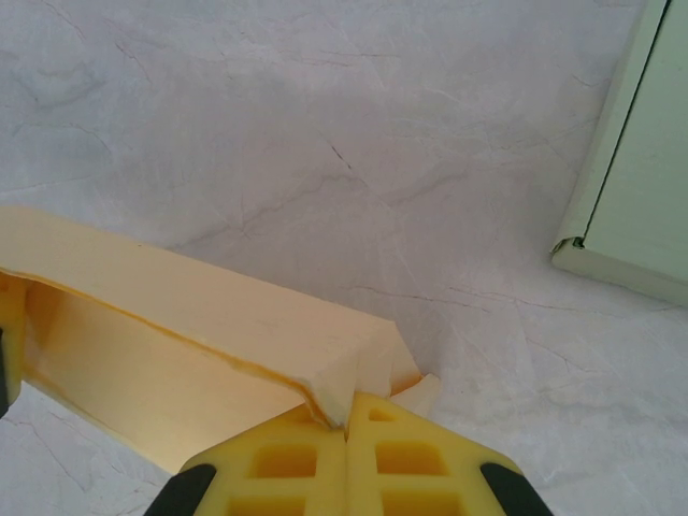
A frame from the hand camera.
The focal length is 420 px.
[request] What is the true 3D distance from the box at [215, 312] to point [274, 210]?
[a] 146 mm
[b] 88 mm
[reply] [a]
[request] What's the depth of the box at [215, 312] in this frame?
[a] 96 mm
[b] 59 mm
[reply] [a]
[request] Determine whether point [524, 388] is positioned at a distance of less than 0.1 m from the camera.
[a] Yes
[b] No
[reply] [b]
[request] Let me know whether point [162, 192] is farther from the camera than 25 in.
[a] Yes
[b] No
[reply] [b]
